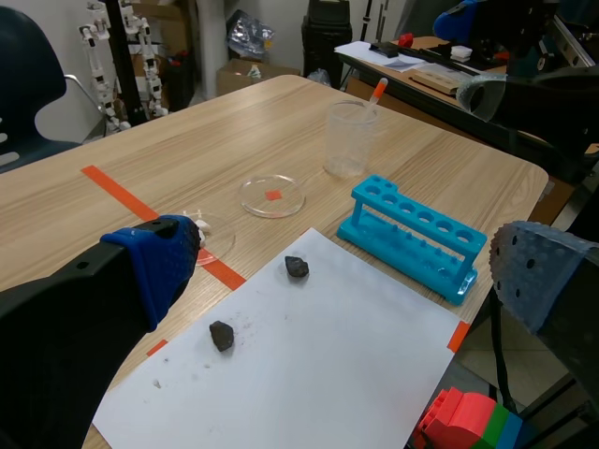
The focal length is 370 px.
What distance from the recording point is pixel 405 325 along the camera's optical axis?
37.5 cm

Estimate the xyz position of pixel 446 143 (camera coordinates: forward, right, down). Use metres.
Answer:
(0.684, 0.269, -0.164)

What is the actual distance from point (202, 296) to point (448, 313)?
26.0 cm

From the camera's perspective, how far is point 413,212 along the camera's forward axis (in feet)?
1.294

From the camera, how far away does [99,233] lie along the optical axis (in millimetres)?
435

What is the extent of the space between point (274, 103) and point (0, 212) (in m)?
0.495

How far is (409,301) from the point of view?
0.399 meters

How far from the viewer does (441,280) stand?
40.4 centimetres

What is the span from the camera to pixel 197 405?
29.8 cm

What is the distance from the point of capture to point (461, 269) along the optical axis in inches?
15.13

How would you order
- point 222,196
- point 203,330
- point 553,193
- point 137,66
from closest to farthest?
point 203,330, point 222,196, point 553,193, point 137,66

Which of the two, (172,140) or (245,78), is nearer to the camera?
(172,140)

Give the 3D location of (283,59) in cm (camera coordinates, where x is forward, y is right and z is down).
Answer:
(250.3, -13.4, -117.6)

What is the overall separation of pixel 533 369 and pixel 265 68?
2.076 metres

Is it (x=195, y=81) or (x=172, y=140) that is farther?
(x=195, y=81)

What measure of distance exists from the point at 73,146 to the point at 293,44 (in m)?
1.817

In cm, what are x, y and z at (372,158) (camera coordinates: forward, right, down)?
(61.8, 11.8, -12.2)

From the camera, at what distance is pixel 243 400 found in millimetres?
305

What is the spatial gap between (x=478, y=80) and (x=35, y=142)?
1195 millimetres

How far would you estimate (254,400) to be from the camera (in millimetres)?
306

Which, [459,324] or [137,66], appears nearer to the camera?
[459,324]

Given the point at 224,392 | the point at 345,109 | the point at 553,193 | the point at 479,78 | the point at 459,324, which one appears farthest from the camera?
the point at 553,193

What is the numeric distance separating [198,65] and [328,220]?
88.59 inches
